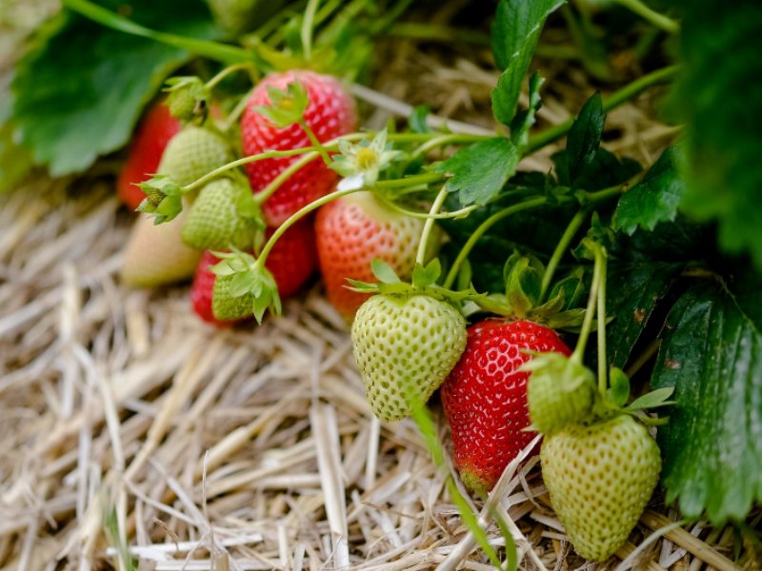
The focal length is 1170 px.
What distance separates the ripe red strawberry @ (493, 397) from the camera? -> about 28.5 centimetres
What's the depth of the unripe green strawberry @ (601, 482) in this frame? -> about 26.6 centimetres
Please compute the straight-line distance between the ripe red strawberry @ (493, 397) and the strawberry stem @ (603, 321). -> about 3.4 centimetres
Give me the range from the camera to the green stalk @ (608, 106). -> about 32.4 centimetres
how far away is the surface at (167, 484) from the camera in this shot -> about 34.0 centimetres
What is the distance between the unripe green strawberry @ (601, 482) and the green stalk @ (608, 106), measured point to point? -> about 11.2 centimetres
